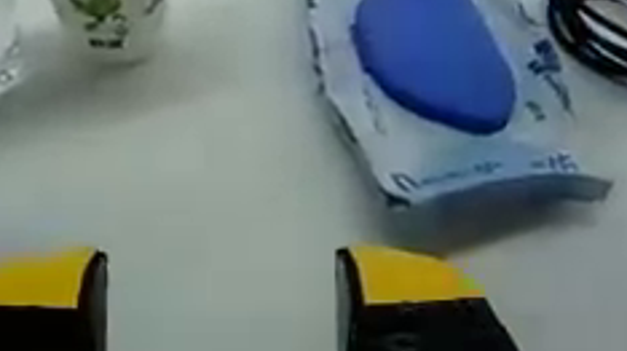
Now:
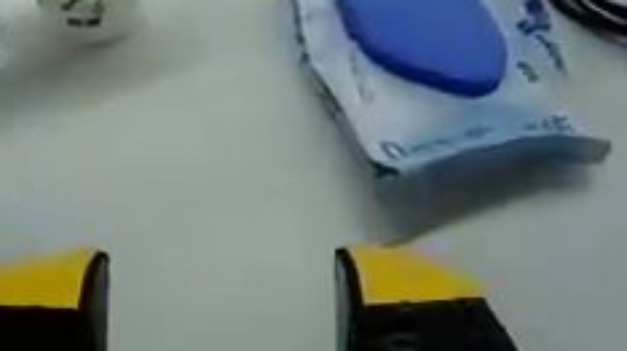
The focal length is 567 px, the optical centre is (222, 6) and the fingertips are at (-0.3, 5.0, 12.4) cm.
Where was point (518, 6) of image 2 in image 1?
[528, 47]
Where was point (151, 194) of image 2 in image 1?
[166, 211]
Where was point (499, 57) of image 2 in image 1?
[509, 96]
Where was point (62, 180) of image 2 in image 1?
[80, 195]
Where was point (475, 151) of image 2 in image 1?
[484, 186]
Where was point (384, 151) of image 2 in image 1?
[395, 182]
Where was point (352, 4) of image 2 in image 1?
[368, 38]
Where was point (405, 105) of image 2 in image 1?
[417, 139]
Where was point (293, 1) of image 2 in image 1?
[311, 32]
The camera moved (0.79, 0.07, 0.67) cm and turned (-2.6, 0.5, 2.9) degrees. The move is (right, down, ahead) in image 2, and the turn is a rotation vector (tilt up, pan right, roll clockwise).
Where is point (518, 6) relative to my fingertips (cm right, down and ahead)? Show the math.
Same point in image 1: (528, 47)
Lens distortion: too large to triangulate
Depth: about 26.5 cm
Right of the camera: about 15.3 cm
Down from the camera: about 0.0 cm
From the fingertips = (right, down, depth) - fingertips = (15.3, 0.0, 26.5) - (-0.3, 5.0, 12.4) = (15.6, -5.0, 14.1) cm
Between the fingers? no
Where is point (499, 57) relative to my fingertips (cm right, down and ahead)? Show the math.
Same point in image 1: (509, 96)
Lens distortion: too large to triangulate
Depth: about 23.6 cm
Right of the camera: about 12.6 cm
Down from the camera: about 2.3 cm
From the fingertips = (right, down, depth) - fingertips = (12.6, 2.3, 23.6) - (-0.3, 5.0, 12.4) = (12.9, -2.7, 11.2) cm
Between the fingers? no
